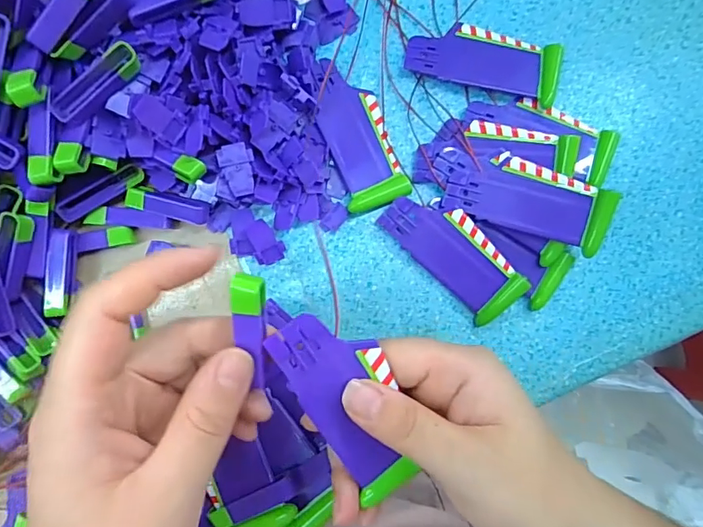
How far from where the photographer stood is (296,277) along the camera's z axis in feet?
0.92

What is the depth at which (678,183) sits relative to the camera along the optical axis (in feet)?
0.95

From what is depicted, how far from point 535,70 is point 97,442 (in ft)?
0.92

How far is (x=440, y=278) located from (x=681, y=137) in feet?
0.56

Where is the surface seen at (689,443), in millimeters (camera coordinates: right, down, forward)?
(466, 248, 660)

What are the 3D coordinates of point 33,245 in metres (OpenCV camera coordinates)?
(-0.161, -0.009, 0.248)

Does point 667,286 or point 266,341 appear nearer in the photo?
point 266,341

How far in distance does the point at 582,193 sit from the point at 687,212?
0.269ft

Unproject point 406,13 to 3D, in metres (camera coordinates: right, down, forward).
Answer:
(0.033, -0.148, 0.286)

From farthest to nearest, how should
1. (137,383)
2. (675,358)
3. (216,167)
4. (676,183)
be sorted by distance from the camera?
(675,358), (676,183), (216,167), (137,383)

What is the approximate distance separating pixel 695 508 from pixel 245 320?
756mm

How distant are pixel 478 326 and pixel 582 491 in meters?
0.11

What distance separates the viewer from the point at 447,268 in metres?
0.28

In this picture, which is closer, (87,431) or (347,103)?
(87,431)

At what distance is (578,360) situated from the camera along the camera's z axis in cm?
28.9

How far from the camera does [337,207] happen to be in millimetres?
277

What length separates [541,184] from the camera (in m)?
0.27

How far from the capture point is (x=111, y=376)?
0.16 metres

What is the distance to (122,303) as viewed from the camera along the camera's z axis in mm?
159

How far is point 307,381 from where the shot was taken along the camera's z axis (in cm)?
18.9

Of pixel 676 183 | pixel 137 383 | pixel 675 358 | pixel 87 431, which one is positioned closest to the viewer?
pixel 87 431

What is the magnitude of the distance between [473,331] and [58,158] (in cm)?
23.5

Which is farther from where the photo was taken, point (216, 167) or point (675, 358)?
point (675, 358)
